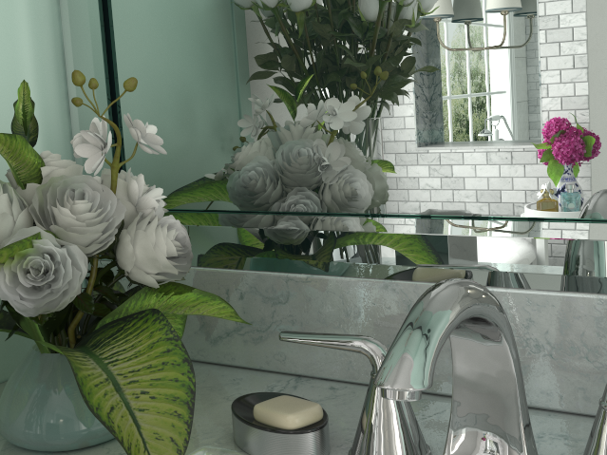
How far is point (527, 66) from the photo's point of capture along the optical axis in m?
0.87

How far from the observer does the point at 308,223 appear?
1042 mm

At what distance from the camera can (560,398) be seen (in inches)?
35.6

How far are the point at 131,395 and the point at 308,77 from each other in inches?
17.2

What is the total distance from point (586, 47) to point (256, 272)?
50cm

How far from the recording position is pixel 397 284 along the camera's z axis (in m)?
0.99

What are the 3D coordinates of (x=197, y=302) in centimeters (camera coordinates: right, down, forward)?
(-12, 8, 96)

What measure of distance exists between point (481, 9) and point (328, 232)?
321 millimetres

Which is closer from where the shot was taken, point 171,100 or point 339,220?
point 339,220

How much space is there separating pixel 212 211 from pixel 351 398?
32 cm

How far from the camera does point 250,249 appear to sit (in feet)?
3.60

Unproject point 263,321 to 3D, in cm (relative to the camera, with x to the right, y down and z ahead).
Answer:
(-5, 12, 111)

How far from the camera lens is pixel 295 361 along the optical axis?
1089 mm

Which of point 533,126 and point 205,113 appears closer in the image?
point 533,126

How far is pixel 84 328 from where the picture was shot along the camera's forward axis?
97 cm

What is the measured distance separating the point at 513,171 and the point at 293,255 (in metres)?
0.30

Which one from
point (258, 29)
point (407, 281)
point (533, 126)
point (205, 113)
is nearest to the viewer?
point (533, 126)

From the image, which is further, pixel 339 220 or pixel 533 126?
pixel 339 220

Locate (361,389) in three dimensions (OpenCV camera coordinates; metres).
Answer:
(0.07, 0.20, 1.03)

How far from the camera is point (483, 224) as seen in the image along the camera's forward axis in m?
0.92

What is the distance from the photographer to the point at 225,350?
115 centimetres

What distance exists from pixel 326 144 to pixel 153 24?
0.31 meters

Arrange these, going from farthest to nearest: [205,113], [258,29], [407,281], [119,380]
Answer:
1. [205,113]
2. [258,29]
3. [407,281]
4. [119,380]
